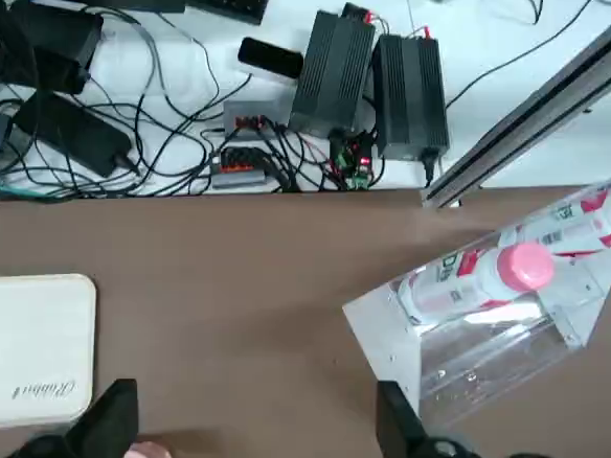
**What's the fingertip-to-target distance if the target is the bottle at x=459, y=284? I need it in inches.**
11.2

